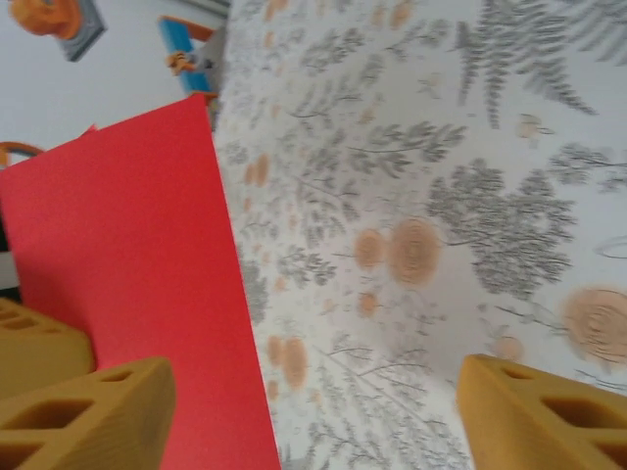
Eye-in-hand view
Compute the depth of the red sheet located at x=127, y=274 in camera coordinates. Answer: Approx. 5 in
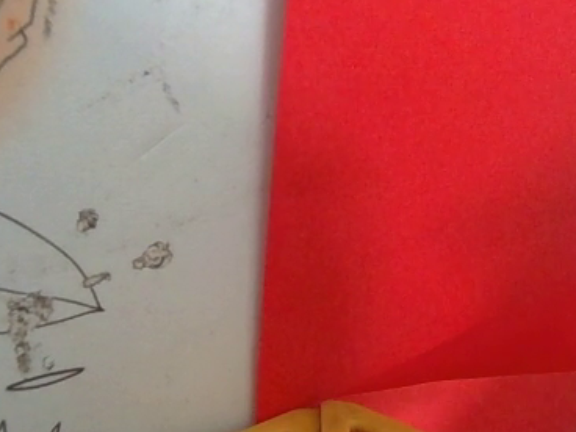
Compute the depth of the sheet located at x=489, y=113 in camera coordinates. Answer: Approx. 4 in
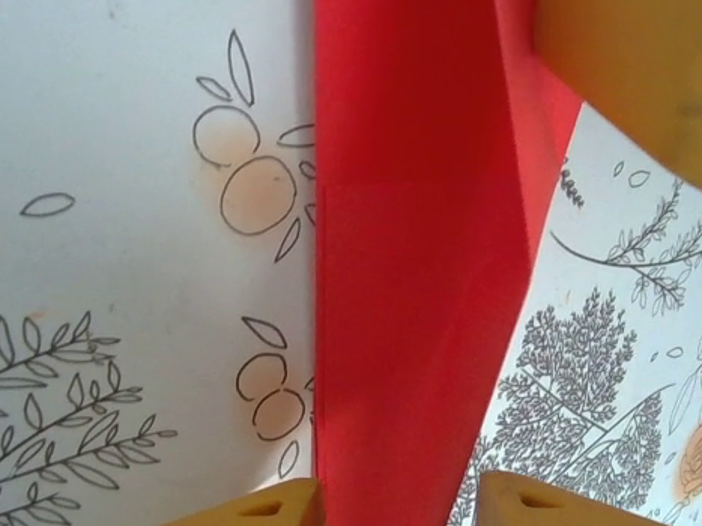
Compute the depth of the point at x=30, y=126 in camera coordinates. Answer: Approx. 3 in
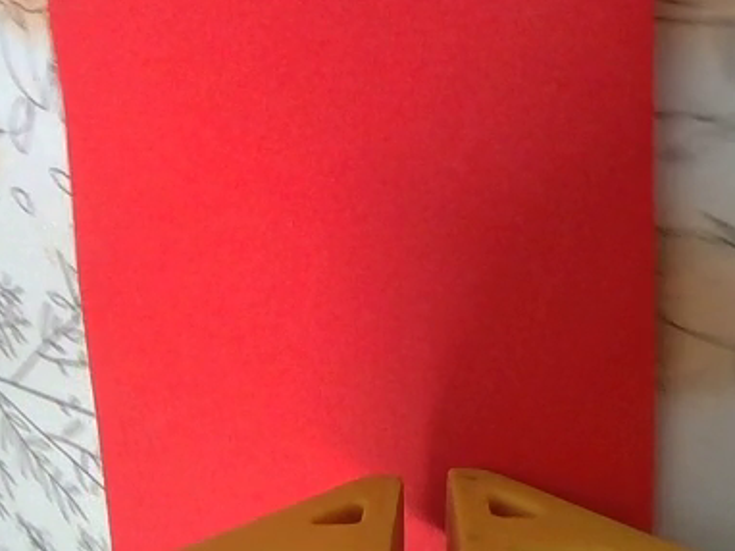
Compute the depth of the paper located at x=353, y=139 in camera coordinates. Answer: Approx. 4 in
